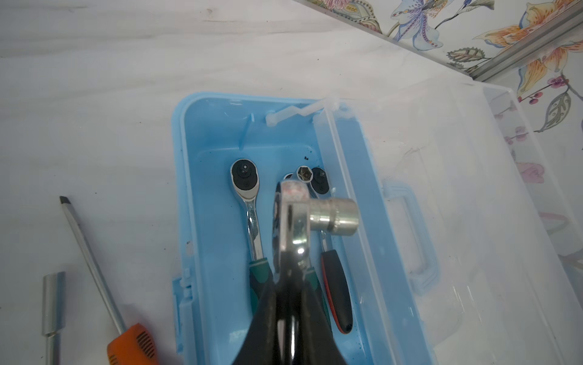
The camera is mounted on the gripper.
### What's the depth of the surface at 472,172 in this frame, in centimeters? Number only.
37.9

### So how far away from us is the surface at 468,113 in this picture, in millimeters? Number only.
439

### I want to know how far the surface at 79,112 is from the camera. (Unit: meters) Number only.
0.170

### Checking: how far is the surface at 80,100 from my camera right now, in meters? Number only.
0.172

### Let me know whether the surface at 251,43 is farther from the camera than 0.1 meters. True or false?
True

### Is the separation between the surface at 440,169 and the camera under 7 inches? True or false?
False

